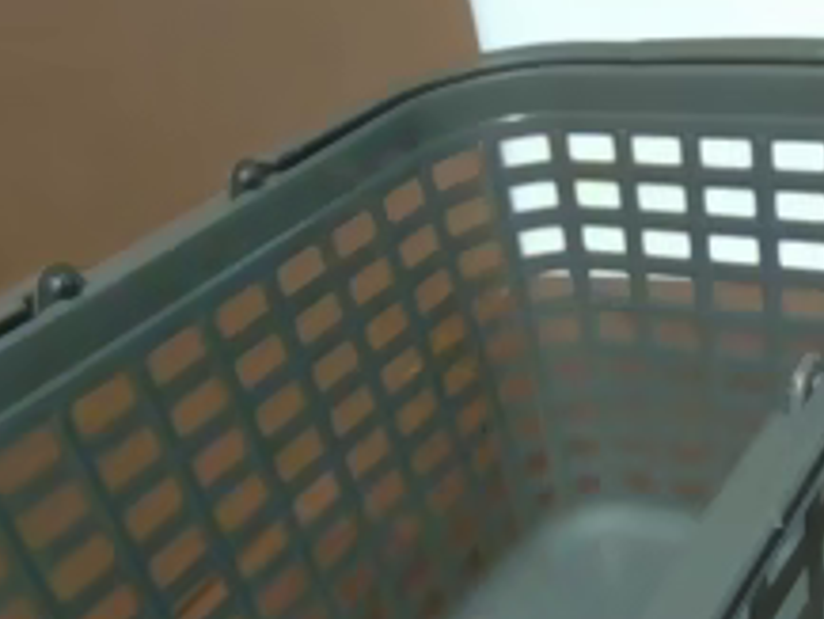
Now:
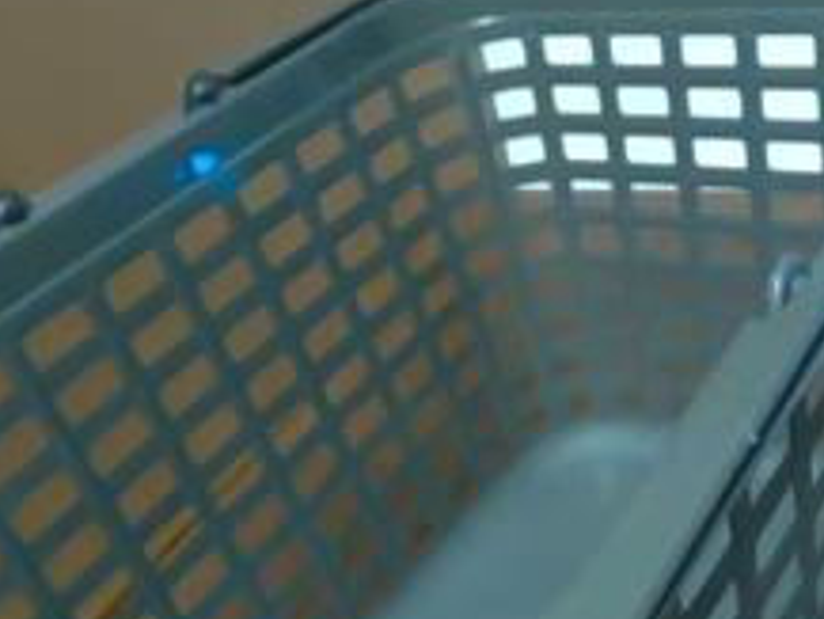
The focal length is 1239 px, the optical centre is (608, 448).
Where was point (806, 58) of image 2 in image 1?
[819, 164]
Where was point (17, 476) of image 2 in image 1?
[58, 538]
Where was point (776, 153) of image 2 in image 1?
[787, 252]
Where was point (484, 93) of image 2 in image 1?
[509, 185]
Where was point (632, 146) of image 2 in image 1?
[649, 240]
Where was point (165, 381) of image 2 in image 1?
[199, 452]
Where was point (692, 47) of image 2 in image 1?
[710, 149]
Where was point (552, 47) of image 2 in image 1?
[576, 144]
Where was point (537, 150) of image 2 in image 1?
[557, 240]
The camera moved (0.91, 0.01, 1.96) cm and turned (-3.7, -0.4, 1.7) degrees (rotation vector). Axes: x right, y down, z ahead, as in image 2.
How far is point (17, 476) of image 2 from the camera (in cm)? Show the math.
In image 1: (58, 538)
Lens distortion: small
With the camera's turn undone = (58, 538) rotated by (3.7, 0.4, -1.7) degrees = (72, 474)
Parallax in x = 72 - 17 = 55 px
Pixels from centre = 72 - 608 = -536 px
Depth = (focal length × move right - pixels from centre × move ahead) / parallax = (1239 × 0.91 - (-536) × 1.96) / 55 = (1127.49 - (-1050.56)) / 55 = 2178.05 / 55 = 39.6 cm
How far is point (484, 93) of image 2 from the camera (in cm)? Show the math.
In image 1: (509, 185)
Lens distortion: small
With the camera's turn undone = (509, 185) rotated by (3.7, 0.4, -1.7) degrees = (507, 103)
Parallax in x = 507 - 484 = 23 px
Pixels from centre = 507 - 608 = -101 px
Depth = (focal length × move right - pixels from centre × move ahead) / parallax = (1239 × 0.91 - (-101) × 1.96) / 23 = (1127.49 - (-197.96)) / 23 = 1325.45 / 23 = 57.6 cm
